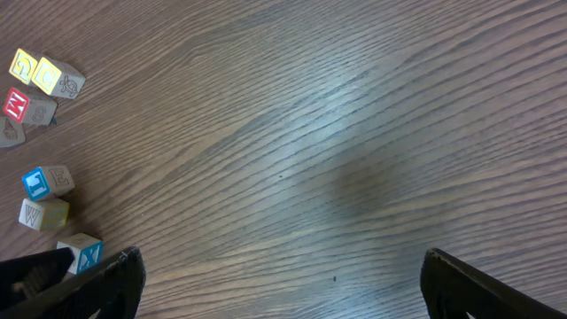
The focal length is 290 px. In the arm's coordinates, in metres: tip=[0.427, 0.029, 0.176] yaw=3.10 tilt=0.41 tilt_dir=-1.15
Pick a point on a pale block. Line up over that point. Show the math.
Pale block: pixel (30, 107)
Where the gripper would land: (318, 184)
Offset right in the image ≈ -0.309 m
Offset up in the image ≈ 0.074 m
Image right, in the arm's axes = (cos(yaw), sin(yaw)) = (cos(3.10), sin(3.10)) = (-0.999, 0.042)
Image up, in the arm's axes = (-sin(yaw), cos(yaw)) = (-0.042, -0.999)
Move = offset right * image right + offset up * image up = -0.309 * (-0.999, 0.042) + 0.074 * (-0.042, -0.999) = (0.306, -0.087) m
Target = tip + move = (0.427, 0.029) + (0.306, -0.087) = (0.733, -0.058) m
Length of the move = sqrt(0.306^2 + (-0.087)^2) = 0.318 m
Lined up already (within 0.02 m)? 0.318 >= 0.02, so no
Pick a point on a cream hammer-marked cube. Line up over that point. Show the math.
Cream hammer-marked cube: pixel (42, 213)
Where the gripper would land: (318, 184)
Offset right in the image ≈ -0.296 m
Offset up in the image ≈ -0.040 m
Image right, in the arm's axes = (cos(yaw), sin(yaw)) = (cos(3.10), sin(3.10)) = (-0.999, 0.042)
Image up, in the arm's axes = (-sin(yaw), cos(yaw)) = (-0.042, -0.999)
Move = offset right * image right + offset up * image up = -0.296 * (-0.999, 0.042) + (-0.040) * (-0.042, -0.999) = (0.297, 0.028) m
Target = tip + move = (0.427, 0.029) + (0.297, 0.028) = (0.724, 0.057) m
Length of the move = sqrt(0.297^2 + 0.028^2) = 0.298 m
Lined up already (within 0.02 m)? 0.298 >= 0.02, so no
